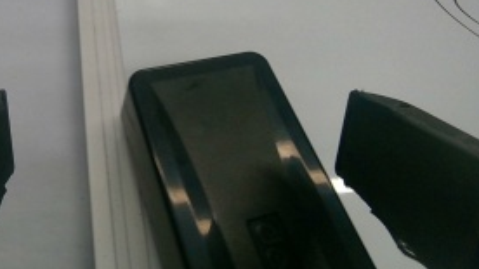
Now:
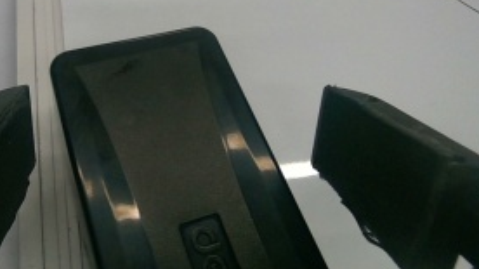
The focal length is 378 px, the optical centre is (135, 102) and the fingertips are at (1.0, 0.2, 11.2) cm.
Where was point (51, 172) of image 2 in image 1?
[117, 175]
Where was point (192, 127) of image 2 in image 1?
[252, 138]
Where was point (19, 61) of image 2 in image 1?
[85, 75]
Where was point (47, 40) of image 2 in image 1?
[108, 57]
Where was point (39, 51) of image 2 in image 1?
[100, 66]
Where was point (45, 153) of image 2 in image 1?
[113, 158]
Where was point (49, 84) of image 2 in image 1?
[115, 96]
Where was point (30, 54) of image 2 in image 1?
[93, 68]
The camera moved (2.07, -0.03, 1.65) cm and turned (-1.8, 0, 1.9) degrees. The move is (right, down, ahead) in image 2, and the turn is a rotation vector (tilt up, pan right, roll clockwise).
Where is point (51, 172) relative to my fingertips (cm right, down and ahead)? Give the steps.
In image 1: (117, 175)
Lens distortion: small
Without the rotation = (117, 175) rotated by (1.8, 0, -1.9) degrees = (119, 163)
Disparity in x = 119 - 51 = 68 px
Pixels from centre = 119 - 135 = -16 px
Depth = (focal length * move right - pixels from centre * move ahead) / disparity = (378 * 2.07 - (-16) * 1.65) / 68 = (782.46 - (-26.4)) / 68 = 808.86 / 68 = 11.9 cm
Right of the camera = (x - centre x) * depth / focal length = (51 - 135) * 11.9 / 378 = -2.6 cm
Down from the camera = (y - centre y) * depth / focal length = (172 - 102) * 11.9 / 378 = 2.2 cm
Offset = (right, down, depth) - fingertips = (-2.6, 2.2, 11.9) - (1.0, 0.2, 11.2) = (-3.6, 2.0, 0.7) cm
Would closing now pinch that exact spot? no
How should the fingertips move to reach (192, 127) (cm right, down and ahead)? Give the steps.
In image 1: (252, 138)
Lens distortion: small
Without the rotation = (252, 138) rotated by (1.8, 0, -1.9) degrees = (253, 122)
Disparity in x = 253 - 192 = 61 px
Pixels from centre = 253 - 135 = 118 px
Depth = (focal length * move right - pixels from centre * move ahead) / disparity = (378 * 2.07 - 118 * 1.65) / 61 = (782.46 - 194.7) / 61 = 587.76 / 61 = 9.6 cm
Right of the camera = (x - centre x) * depth / focal length = (192 - 135) * 9.6 / 378 = 1.4 cm
Down from the camera = (y - centre y) * depth / focal length = (127 - 102) * 9.6 / 378 = 0.6 cm
Offset = (right, down, depth) - fingertips = (1.4, 0.6, 9.6) - (1.0, 0.2, 11.2) = (0.4, 0.4, -1.6) cm
Would closing now pinch that exact spot? yes
